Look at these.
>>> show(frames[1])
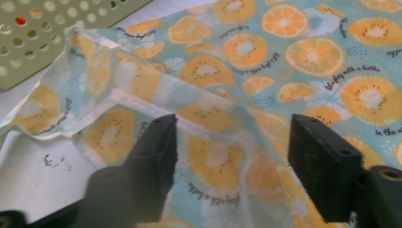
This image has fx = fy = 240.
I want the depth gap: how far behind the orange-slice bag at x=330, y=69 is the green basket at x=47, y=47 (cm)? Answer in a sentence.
From the viewpoint, the green basket at x=47, y=47 is farther than the orange-slice bag at x=330, y=69 by approximately 5.4 cm.
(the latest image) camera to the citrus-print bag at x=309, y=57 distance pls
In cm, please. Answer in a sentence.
In camera coordinates, the citrus-print bag at x=309, y=57 has a depth of 22.0 cm.
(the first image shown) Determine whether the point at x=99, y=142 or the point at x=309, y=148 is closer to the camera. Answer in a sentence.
Of the point at x=309, y=148 and the point at x=99, y=142, the one nearer the lens is the point at x=309, y=148.
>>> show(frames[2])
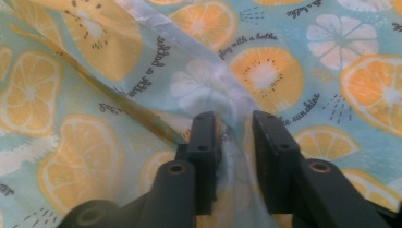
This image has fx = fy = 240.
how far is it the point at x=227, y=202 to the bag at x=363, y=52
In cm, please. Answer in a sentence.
The segment joining the point at x=227, y=202 and the bag at x=363, y=52 has a length of 12.0 cm.
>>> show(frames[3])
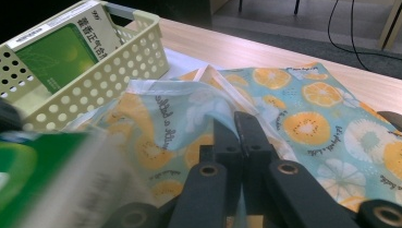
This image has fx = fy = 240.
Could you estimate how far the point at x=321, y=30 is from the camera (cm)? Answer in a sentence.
The distance between the lens and the point at x=321, y=30 is 145.5 cm.
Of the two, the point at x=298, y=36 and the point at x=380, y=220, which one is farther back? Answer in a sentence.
Comparing the point at x=298, y=36 with the point at x=380, y=220, the object at greater depth is the point at x=298, y=36.
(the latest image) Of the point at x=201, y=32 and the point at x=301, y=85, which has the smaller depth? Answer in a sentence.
Weighing the point at x=201, y=32 against the point at x=301, y=85 for camera distance, the nearer is the point at x=301, y=85.
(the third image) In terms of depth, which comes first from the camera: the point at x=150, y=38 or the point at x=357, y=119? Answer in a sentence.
Of the point at x=357, y=119 and the point at x=150, y=38, the one nearer the lens is the point at x=357, y=119.
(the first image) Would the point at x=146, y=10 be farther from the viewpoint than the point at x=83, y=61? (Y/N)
Y
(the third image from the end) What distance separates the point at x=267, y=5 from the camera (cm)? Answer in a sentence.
The camera is separated from the point at x=267, y=5 by 26.7 cm.
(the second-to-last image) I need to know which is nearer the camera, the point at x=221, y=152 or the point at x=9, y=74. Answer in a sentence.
Checking the point at x=221, y=152 against the point at x=9, y=74, the one with less depth is the point at x=221, y=152.
